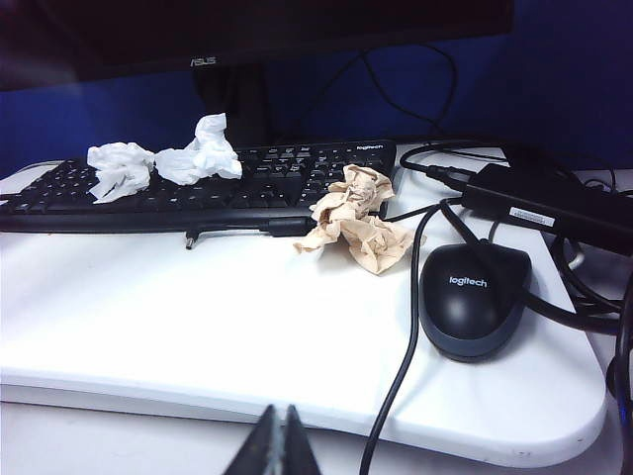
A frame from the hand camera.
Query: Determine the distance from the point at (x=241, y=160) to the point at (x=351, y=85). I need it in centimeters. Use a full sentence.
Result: Taking depth into account, the point at (x=241, y=160) and the point at (x=351, y=85) are 19.0cm apart.
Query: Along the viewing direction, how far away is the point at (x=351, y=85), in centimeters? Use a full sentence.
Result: In camera coordinates, the point at (x=351, y=85) has a depth of 59.1cm.
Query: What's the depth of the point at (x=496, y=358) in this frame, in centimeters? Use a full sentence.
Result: The distance between the lens and the point at (x=496, y=358) is 23.9cm.
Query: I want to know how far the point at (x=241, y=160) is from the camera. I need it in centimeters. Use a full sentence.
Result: From the lens, the point at (x=241, y=160) is about 51.0cm away.
